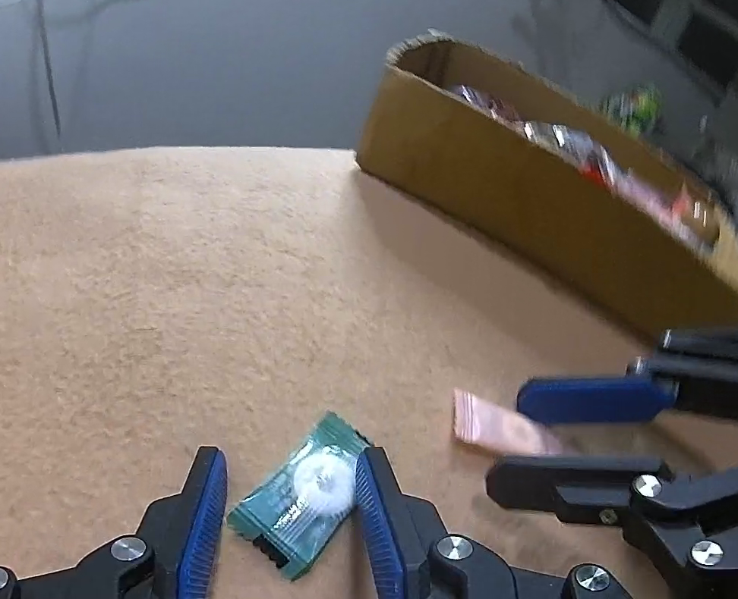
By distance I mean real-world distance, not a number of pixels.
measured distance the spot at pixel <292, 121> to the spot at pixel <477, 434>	60.3 cm.
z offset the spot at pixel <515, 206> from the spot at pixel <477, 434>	6.8 cm.
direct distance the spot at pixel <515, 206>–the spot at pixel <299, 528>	17.7 cm.
